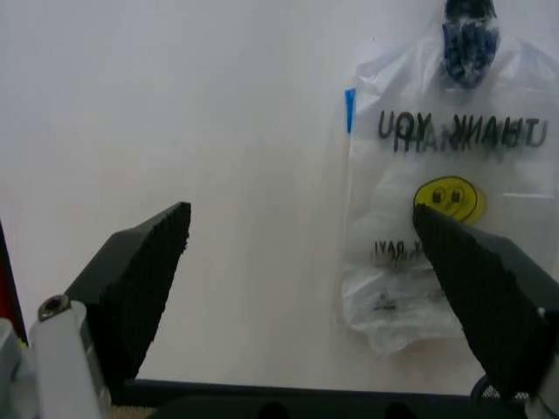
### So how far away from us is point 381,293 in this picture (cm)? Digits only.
45.3

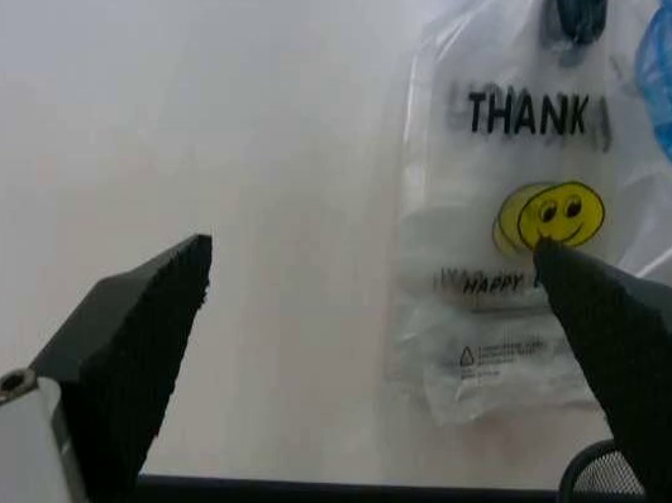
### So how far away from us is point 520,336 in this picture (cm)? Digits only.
47.1

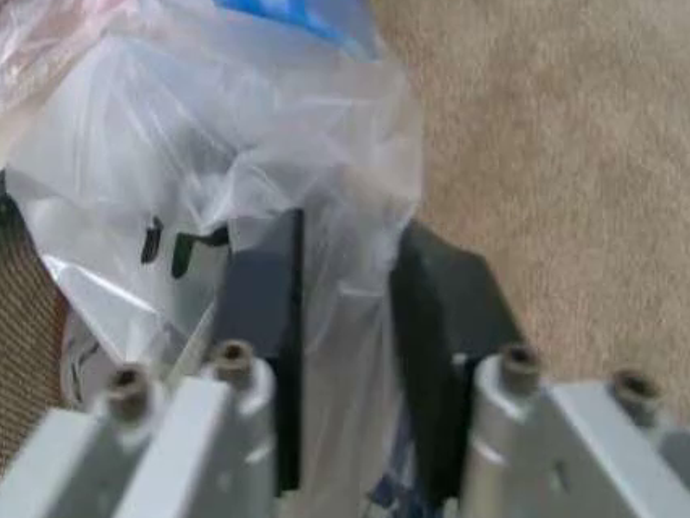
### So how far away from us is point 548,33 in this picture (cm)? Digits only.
69.1

